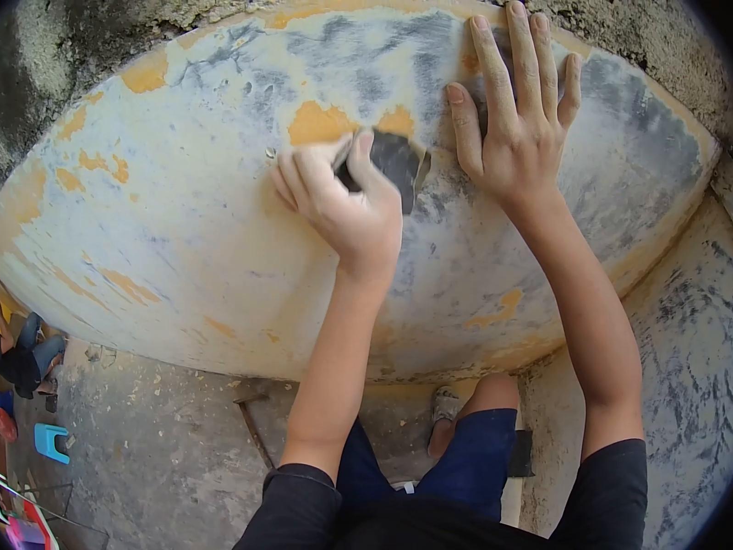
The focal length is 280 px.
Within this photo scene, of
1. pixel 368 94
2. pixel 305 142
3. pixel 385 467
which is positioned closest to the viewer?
pixel 368 94

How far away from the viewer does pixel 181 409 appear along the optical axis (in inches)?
37.67

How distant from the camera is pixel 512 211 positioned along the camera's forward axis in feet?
0.764

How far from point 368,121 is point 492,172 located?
0.361 ft

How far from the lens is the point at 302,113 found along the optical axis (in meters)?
0.201

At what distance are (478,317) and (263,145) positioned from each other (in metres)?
0.468

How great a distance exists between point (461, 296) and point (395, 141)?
302 mm

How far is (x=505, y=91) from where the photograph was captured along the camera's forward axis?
0.148 metres

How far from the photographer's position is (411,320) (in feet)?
1.723

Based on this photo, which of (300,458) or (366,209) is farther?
(300,458)

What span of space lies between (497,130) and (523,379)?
104.0cm

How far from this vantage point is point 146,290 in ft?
1.498

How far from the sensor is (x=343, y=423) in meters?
0.306

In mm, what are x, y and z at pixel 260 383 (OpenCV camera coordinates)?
(-431, 449, 1048)

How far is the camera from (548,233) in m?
0.219

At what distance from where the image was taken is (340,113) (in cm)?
20.3

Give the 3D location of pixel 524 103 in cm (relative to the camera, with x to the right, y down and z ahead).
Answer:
(11.9, -12.5, 15.6)

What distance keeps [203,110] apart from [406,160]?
0.190 meters

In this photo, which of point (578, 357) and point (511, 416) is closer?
point (578, 357)

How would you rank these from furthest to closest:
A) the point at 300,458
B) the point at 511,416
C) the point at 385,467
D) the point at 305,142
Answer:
the point at 385,467
the point at 511,416
the point at 300,458
the point at 305,142

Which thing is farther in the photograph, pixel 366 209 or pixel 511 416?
pixel 511 416

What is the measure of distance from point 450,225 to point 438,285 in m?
0.131

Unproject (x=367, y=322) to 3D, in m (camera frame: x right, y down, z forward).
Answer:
(0.001, 0.047, 0.276)
